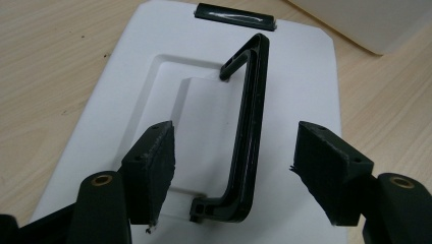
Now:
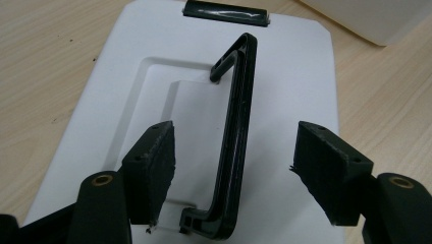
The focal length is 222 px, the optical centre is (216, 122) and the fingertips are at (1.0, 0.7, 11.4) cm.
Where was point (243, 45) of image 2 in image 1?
[255, 44]
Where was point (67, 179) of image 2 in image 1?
[79, 170]
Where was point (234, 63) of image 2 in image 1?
[247, 61]
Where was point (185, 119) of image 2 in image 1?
[196, 114]
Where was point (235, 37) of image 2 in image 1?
[246, 38]
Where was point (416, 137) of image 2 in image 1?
[411, 140]
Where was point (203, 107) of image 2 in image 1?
[213, 103]
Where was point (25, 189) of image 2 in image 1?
[34, 178]
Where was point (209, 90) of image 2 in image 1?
[219, 88]
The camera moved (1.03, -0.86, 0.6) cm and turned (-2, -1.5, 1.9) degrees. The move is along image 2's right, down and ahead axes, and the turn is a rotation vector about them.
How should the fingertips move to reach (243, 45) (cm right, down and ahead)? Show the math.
In image 1: (255, 44)
Lens distortion: small
Corrected for the turn = (255, 44) rotated by (2, 1.5, -1.9) degrees = (259, 33)
Parallax in x = 259 - 243 = 16 px
Pixels from centre = 259 - 216 = 43 px
Depth = (focal length * move right - pixels from centre * move ahead) / parallax = (222 * 1.03 - 43 * 0.6) / 16 = (228.66 - 25.8) / 16 = 202.86 / 16 = 12.7 cm
Right of the camera = (x - centre x) * depth / focal length = (243 - 216) * 12.7 / 222 = 1.5 cm
Down from the camera = (y - centre y) * depth / focal length = (45 - 122) * 12.7 / 222 = -4.4 cm
Offset = (right, down, depth) - fingertips = (1.5, -4.4, 12.7) - (1.0, 0.7, 11.4) = (0.5, -5.1, 1.3) cm
Would closing now pinch that exact spot? no
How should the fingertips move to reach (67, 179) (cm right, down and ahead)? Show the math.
In image 1: (79, 170)
Lens distortion: small
Corrected for the turn = (79, 170) rotated by (2, 1.5, -1.9) degrees = (89, 166)
Parallax in x = 89 - 67 = 22 px
Pixels from centre = 89 - 216 = -127 px
Depth = (focal length * move right - pixels from centre * move ahead) / parallax = (222 * 1.03 - (-127) * 0.6) / 22 = (228.66 - (-76.2)) / 22 = 304.86 / 22 = 13.9 cm
Right of the camera = (x - centre x) * depth / focal length = (67 - 216) * 13.9 / 222 = -9.3 cm
Down from the camera = (y - centre y) * depth / focal length = (179 - 122) * 13.9 / 222 = 3.6 cm
Offset = (right, down, depth) - fingertips = (-9.3, 3.6, 13.9) - (1.0, 0.7, 11.4) = (-10.3, 2.9, 2.5) cm
Would closing now pinch that exact spot? no
